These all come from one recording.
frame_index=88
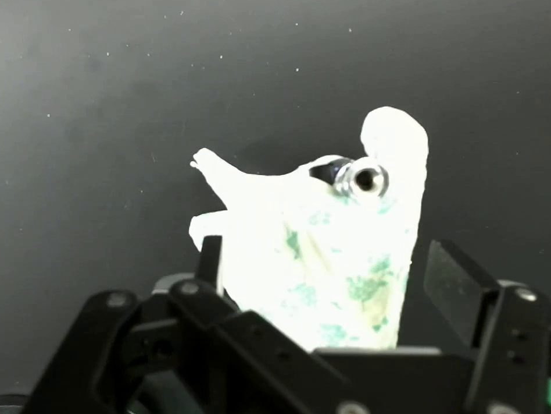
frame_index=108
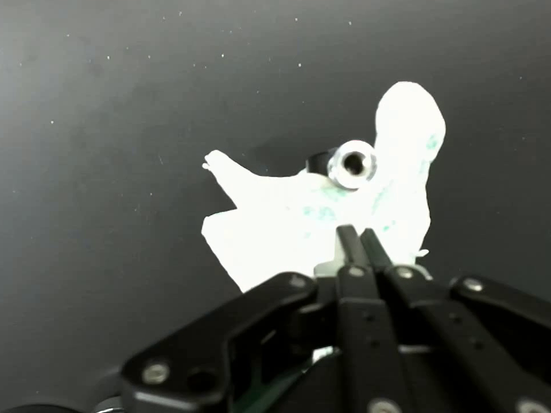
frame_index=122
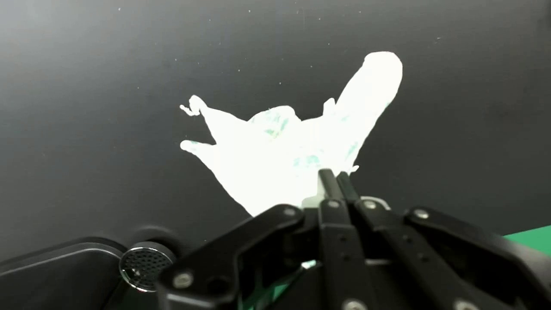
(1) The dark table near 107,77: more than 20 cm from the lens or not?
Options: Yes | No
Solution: Yes
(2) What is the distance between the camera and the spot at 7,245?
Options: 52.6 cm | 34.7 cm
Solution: 52.6 cm
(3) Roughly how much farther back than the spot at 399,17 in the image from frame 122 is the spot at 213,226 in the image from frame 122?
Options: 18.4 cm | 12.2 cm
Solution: 12.2 cm
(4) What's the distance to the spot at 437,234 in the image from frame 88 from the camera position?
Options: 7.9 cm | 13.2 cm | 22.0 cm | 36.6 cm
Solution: 36.6 cm
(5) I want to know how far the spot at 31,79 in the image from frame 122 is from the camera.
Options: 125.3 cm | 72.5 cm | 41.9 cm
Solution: 41.9 cm
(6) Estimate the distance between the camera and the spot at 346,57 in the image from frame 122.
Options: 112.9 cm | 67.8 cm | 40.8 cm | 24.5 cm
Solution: 40.8 cm
